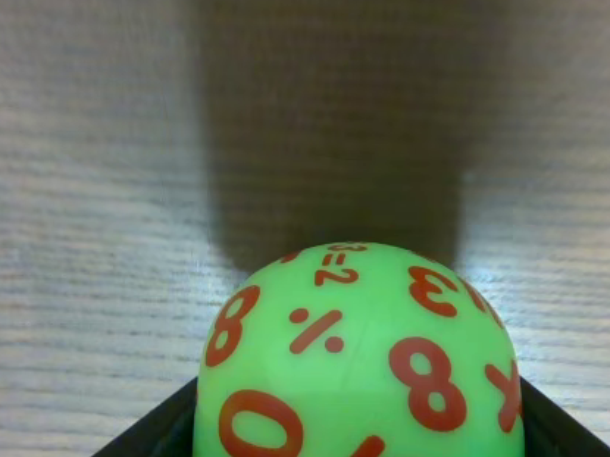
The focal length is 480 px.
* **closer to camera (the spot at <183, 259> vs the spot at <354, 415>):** The spot at <354, 415>
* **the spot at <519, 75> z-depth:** 10.2 cm
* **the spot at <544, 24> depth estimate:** 9.7 cm
